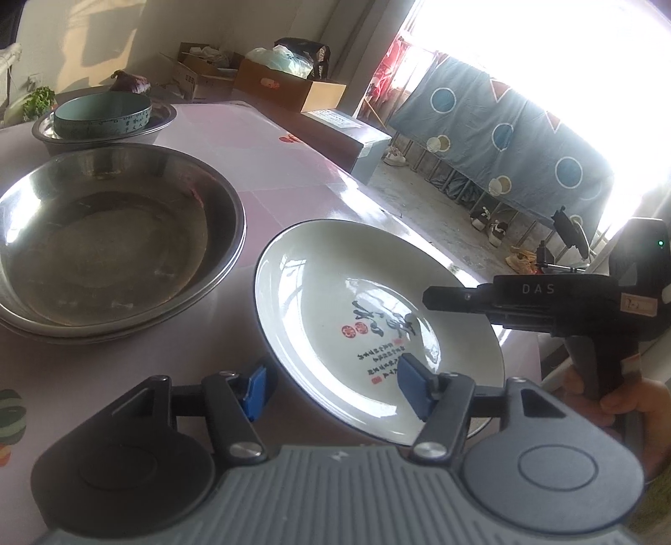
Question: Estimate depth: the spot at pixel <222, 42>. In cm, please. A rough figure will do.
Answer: 137

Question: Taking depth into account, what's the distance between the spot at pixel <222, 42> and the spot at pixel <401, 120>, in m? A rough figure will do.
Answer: 1.55

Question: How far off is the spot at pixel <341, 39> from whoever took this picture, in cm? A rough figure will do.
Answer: 122

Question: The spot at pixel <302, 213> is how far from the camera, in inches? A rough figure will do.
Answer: 12

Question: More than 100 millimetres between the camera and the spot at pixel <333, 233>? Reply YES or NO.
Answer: YES

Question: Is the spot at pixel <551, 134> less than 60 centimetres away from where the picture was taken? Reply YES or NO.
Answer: NO

